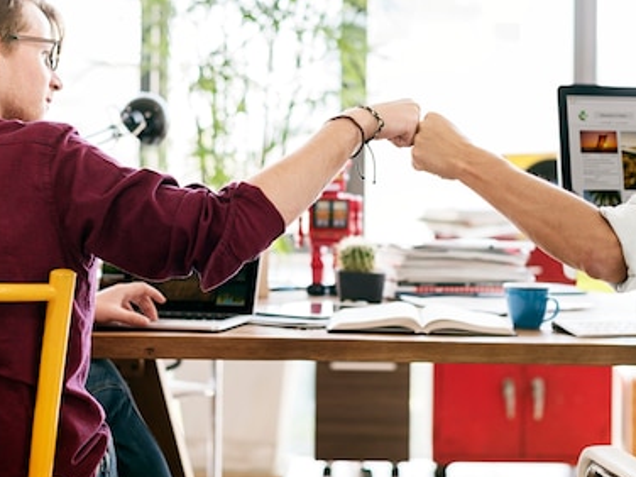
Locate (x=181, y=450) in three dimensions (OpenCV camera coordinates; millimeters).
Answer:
(-307, 480, 2625)

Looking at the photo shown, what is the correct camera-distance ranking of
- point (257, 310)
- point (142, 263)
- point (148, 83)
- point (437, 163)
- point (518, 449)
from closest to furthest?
point (142, 263) < point (437, 163) < point (257, 310) < point (518, 449) < point (148, 83)

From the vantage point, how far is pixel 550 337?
1996 mm

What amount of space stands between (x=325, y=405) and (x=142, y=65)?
5.43ft

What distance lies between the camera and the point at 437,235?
381 centimetres

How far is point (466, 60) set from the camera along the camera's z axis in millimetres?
4683

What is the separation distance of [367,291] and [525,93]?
2.38 meters

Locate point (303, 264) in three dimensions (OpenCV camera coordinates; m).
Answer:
(-0.05, 0.10, 4.41)

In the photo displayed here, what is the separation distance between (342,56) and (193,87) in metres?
0.60

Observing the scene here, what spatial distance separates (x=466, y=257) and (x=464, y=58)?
2.02m

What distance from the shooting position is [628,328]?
2059 millimetres

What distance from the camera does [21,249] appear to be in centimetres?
151

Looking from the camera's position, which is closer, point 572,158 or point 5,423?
point 5,423

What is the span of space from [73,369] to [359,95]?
3.09m

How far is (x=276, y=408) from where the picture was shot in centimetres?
393

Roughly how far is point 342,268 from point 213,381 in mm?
819

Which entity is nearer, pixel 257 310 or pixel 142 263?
pixel 142 263

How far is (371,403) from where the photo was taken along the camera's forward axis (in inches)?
155

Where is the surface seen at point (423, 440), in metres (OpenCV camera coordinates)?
(0.41, 0.79, 4.46)

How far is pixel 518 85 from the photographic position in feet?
15.4

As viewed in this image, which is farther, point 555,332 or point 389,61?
point 389,61

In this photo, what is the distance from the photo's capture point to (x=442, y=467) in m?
4.05

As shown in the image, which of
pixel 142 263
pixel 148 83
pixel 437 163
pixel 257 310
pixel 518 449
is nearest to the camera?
pixel 142 263
